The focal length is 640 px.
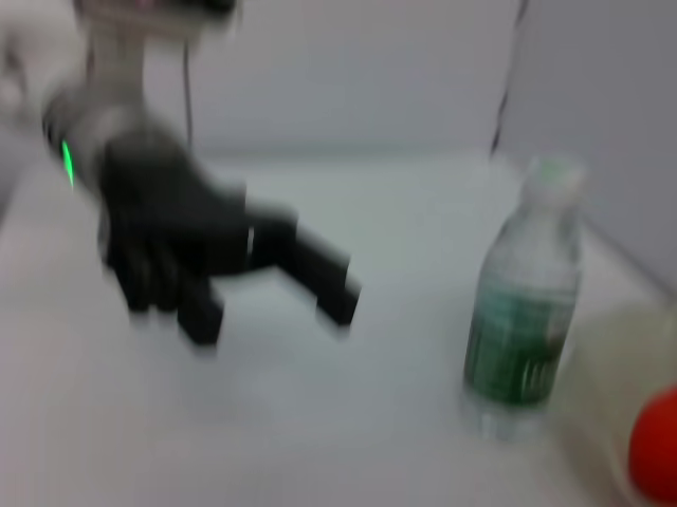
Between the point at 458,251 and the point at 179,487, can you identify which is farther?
the point at 458,251

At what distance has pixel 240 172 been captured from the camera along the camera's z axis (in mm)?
739

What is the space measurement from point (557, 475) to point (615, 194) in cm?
35.0

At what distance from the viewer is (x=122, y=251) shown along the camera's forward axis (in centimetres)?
32.3

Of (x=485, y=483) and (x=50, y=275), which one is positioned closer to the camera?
(x=485, y=483)

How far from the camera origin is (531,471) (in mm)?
411

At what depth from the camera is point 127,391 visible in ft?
1.473

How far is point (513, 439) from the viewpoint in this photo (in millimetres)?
431

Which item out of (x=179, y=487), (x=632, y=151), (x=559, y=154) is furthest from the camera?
(x=559, y=154)

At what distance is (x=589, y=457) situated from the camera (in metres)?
0.423

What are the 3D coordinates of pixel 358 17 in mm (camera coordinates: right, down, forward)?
(15, -279, 754)

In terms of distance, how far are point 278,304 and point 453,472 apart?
0.679 feet

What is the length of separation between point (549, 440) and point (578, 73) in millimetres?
435

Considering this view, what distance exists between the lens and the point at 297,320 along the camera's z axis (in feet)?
1.722

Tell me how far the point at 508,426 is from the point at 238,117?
1.732 feet

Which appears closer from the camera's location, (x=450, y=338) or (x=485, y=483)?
(x=485, y=483)

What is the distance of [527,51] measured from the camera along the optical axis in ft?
2.602

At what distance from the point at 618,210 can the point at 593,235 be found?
1.41 inches

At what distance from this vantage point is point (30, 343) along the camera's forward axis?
48.3 cm

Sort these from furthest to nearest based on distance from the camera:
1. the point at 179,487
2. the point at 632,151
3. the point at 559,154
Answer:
the point at 559,154, the point at 632,151, the point at 179,487

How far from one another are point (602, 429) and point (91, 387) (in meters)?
0.341

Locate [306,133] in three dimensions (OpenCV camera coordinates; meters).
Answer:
(-0.050, -0.157, 0.824)

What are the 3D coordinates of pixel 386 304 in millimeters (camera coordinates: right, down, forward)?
(36, 43, 551)
